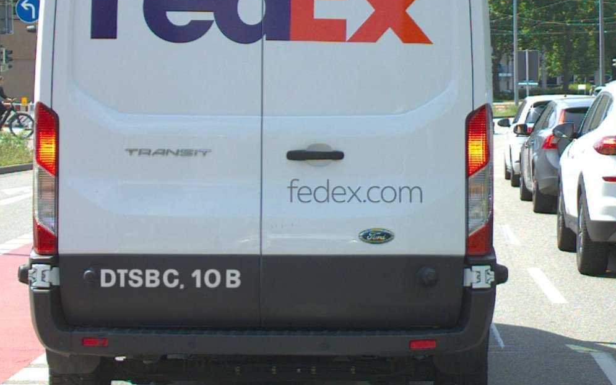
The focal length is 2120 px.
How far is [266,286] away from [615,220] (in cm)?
908

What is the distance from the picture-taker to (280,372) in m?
9.73

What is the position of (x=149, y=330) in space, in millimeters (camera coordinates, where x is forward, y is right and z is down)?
(8681, -645, 558)

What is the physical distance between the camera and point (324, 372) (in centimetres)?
972

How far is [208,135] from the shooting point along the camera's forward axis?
869 cm

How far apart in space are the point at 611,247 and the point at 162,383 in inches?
340

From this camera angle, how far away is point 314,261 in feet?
28.3

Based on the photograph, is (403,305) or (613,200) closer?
(403,305)

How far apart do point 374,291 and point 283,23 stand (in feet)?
3.77

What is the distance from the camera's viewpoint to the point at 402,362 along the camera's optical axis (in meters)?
8.63

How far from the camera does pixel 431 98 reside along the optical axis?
28.6 ft

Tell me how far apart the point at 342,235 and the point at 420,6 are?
3.25ft

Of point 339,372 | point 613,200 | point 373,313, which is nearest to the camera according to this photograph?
point 373,313

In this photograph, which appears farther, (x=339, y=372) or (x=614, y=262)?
(x=614, y=262)

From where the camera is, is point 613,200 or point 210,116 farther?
point 613,200

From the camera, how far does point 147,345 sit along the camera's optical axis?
28.4 feet

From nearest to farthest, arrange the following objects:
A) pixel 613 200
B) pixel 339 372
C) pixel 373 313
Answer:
pixel 373 313
pixel 339 372
pixel 613 200

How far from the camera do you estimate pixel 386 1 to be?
8.72 meters

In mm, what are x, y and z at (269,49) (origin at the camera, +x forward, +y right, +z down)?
(8726, -157, -583)

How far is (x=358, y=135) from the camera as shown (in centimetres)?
868

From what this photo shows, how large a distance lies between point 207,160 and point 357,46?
77 cm

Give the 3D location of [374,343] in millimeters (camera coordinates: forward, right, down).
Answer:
(8697, 271, 614)

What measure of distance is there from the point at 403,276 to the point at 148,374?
1.58m
